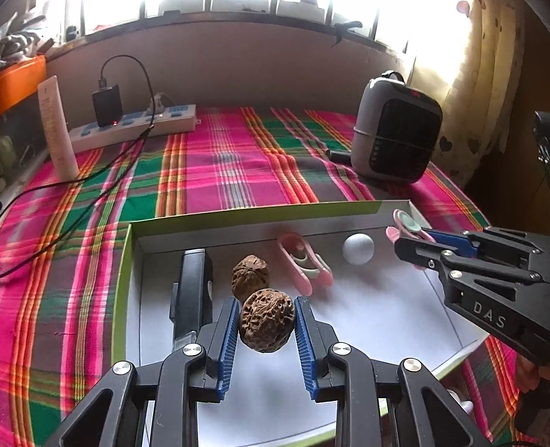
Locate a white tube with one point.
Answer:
(57, 128)

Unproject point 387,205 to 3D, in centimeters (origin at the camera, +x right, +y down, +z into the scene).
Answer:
(10.3, -1.8, 20.0)

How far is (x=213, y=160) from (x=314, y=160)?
5.00 inches

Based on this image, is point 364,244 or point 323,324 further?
point 364,244

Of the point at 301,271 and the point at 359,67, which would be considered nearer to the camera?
the point at 301,271

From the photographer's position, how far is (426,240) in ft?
0.469

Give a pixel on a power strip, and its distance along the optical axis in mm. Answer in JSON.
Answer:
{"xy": [139, 124], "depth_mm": 302}

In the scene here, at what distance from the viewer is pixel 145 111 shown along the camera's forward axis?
13.48 inches

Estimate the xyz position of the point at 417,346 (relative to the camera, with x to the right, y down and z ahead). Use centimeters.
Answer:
(10.9, 8.8, 13.6)

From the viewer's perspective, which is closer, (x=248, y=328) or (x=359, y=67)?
(x=248, y=328)

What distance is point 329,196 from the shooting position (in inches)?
9.84

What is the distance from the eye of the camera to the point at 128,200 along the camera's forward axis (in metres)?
0.208

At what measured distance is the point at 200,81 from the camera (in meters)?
0.424

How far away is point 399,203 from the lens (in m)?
0.204

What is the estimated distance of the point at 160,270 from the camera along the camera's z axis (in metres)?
0.157

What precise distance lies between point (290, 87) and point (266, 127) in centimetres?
20.2

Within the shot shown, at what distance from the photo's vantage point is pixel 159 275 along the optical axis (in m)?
0.154

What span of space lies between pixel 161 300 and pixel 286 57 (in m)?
0.530

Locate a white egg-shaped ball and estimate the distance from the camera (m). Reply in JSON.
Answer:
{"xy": [358, 248], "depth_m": 0.172}

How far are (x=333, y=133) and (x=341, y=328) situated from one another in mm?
353

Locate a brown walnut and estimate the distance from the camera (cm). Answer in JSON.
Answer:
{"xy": [266, 323], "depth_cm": 9.8}

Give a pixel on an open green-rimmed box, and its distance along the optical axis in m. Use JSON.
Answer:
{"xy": [127, 286], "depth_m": 0.120}
